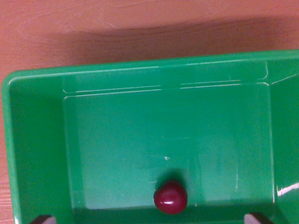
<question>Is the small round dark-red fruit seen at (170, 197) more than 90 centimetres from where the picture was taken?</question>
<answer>nope</answer>
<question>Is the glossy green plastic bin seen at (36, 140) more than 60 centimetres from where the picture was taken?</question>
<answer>nope</answer>
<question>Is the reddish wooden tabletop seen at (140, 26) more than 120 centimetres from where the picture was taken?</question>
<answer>nope</answer>
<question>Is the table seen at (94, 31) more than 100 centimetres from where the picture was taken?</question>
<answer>nope</answer>
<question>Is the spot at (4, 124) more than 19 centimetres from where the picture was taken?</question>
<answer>yep</answer>
